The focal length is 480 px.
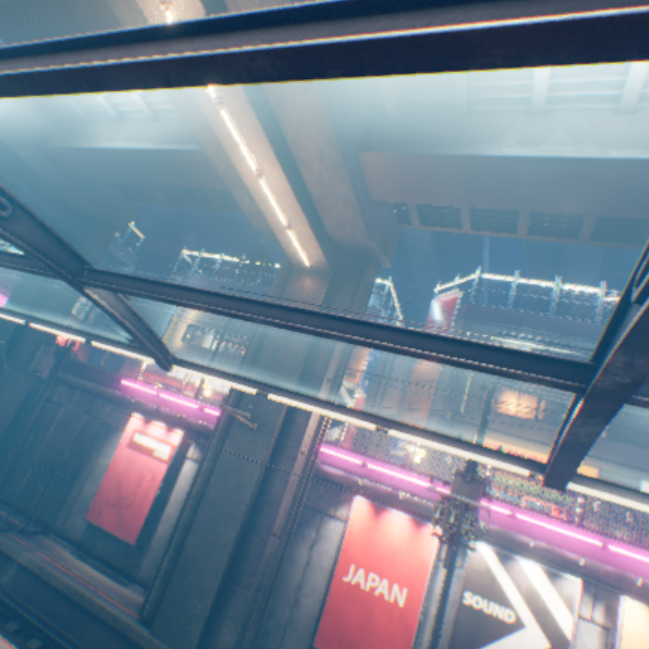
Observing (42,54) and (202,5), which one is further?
(202,5)

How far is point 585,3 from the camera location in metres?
1.96

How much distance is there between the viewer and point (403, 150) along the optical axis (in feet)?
42.3

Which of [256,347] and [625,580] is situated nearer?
[625,580]

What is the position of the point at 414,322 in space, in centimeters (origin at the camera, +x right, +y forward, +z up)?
(1189, 6776, 41)

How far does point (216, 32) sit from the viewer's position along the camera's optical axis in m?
2.60

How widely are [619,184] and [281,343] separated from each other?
1015cm

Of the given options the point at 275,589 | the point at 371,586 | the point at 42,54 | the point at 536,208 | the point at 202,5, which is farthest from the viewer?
the point at 275,589

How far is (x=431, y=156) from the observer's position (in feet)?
41.5

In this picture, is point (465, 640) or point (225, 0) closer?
point (225, 0)

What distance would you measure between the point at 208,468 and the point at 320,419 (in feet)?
13.3

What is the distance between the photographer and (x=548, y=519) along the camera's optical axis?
15170mm

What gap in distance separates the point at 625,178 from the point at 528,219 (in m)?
5.04

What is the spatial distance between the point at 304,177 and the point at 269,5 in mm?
5008

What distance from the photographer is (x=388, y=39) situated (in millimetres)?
2069

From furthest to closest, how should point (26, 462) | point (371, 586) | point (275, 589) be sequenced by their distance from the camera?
point (26, 462) > point (275, 589) > point (371, 586)

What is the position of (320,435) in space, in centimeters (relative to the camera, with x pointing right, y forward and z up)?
(-23, 1607, -368)

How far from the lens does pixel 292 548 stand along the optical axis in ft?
53.0

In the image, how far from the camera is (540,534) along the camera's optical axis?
15.1 meters

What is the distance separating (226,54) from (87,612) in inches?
671

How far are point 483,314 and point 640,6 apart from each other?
28.8m

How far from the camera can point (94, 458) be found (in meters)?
19.5

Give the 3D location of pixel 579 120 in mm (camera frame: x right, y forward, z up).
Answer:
(5814, 11877, 4767)
